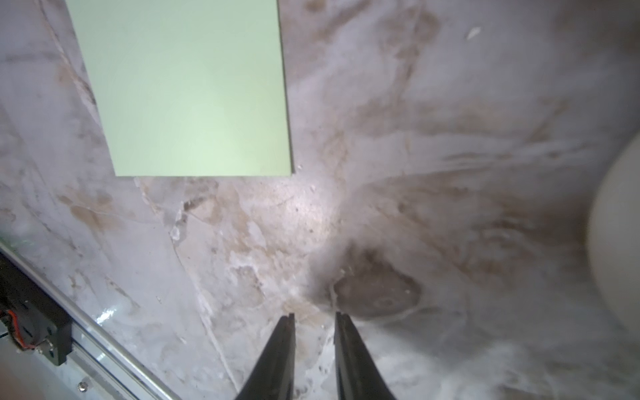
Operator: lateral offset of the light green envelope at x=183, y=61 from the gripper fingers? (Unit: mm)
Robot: Left 56 mm.
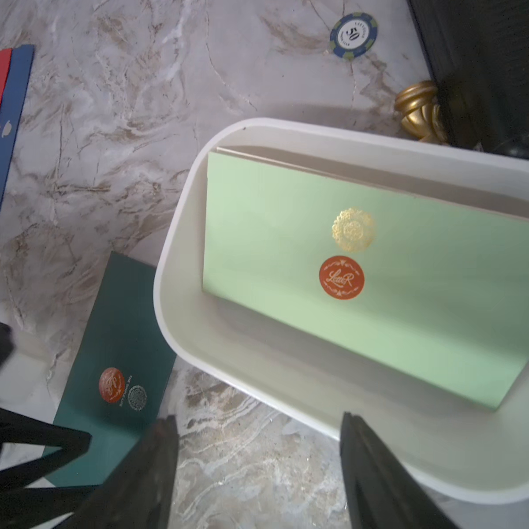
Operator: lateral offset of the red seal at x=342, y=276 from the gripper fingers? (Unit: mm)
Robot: Right 55 mm.
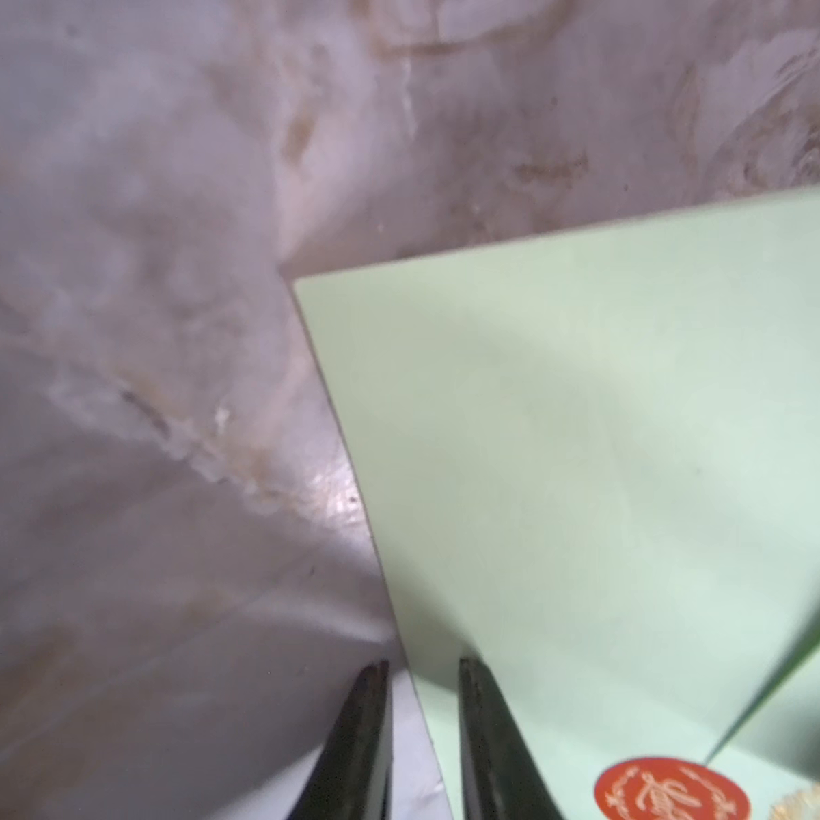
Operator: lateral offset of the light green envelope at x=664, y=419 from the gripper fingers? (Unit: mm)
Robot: Right 36 mm.
